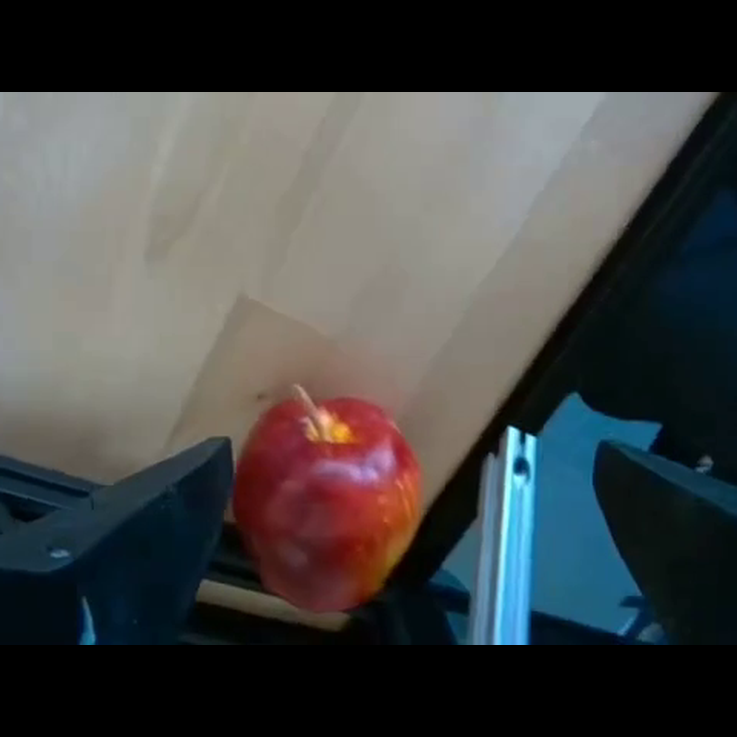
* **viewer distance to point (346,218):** 21 centimeters
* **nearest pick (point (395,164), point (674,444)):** Point (395,164)
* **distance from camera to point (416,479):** 20 centimeters
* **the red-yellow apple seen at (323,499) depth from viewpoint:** 18 centimeters
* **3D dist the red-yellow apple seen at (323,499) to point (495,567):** 11 centimeters
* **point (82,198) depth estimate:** 18 centimeters
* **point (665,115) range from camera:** 22 centimeters
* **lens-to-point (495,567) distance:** 24 centimeters
